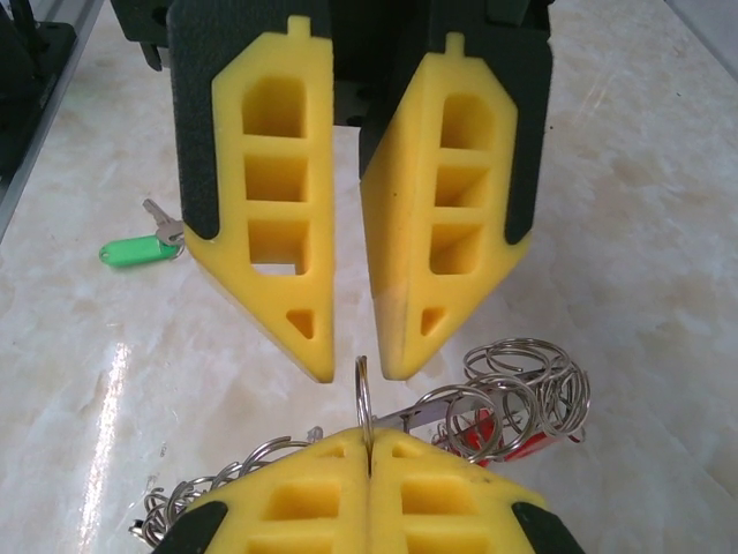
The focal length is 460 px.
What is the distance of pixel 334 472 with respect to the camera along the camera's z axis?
0.236 feet

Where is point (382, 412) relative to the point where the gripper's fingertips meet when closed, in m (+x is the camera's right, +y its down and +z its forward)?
(0.007, 0.042, 0.174)

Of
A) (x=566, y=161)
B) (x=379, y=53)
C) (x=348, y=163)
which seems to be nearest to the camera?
(x=379, y=53)

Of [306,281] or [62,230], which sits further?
[62,230]

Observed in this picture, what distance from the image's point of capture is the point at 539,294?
0.326 meters

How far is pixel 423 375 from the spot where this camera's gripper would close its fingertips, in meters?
0.195

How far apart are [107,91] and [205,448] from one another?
33.5 cm

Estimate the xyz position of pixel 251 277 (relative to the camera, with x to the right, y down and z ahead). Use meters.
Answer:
(-0.021, -0.001, 0.080)

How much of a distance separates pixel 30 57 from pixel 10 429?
318 mm

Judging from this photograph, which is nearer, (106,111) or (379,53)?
(379,53)

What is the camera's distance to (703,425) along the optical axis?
0.930ft

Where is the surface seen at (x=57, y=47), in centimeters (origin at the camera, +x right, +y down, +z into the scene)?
(-28.8, -21.6, 41.4)

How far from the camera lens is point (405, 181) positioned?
0.092 meters

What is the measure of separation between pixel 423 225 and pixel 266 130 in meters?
0.035

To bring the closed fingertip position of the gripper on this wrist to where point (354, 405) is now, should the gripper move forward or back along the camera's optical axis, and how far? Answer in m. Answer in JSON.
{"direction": "forward", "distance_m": 0.176}

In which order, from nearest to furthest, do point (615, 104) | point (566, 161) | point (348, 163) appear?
point (348, 163) < point (566, 161) < point (615, 104)

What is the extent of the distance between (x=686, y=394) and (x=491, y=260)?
0.285m

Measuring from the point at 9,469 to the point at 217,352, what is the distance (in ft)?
0.382

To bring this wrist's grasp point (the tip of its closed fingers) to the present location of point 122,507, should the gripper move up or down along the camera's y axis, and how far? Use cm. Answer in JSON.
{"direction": "down", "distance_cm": 7.9}

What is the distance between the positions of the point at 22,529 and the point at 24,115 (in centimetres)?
31.1

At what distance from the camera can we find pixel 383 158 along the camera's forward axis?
0.358 ft

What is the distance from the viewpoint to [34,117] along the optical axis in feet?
1.207

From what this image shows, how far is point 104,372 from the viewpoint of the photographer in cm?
26.5

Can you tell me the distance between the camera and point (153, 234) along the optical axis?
31.9 cm

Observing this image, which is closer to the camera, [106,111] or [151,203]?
[151,203]

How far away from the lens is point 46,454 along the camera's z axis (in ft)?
0.780

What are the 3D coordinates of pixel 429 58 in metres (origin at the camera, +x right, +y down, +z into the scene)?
(0.011, -0.040, 0.081)
